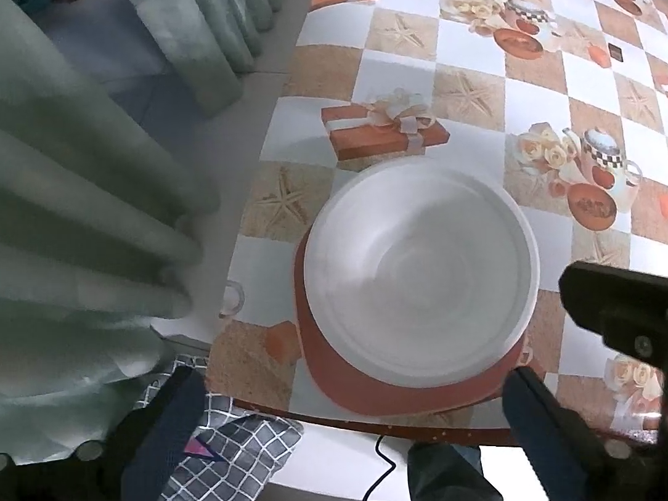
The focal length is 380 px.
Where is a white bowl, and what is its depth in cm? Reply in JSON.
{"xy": [422, 268], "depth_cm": 24.4}
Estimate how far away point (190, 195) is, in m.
0.729
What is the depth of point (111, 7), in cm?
103.3
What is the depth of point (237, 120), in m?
0.898
